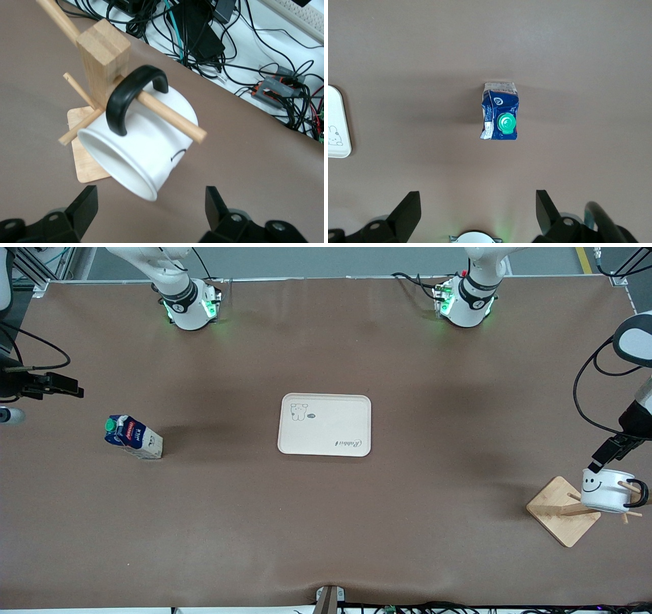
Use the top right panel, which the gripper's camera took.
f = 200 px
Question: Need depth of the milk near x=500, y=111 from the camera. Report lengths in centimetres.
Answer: approximately 33.7 cm

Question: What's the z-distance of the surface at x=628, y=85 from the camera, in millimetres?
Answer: approximately 497 mm

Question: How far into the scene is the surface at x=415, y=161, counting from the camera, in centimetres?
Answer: approximately 59.5 cm

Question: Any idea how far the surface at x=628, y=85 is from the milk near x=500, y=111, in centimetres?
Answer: approximately 38.0 cm

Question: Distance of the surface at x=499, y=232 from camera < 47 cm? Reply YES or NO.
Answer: NO

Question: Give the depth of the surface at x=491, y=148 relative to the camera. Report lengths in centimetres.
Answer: approximately 57.2 cm

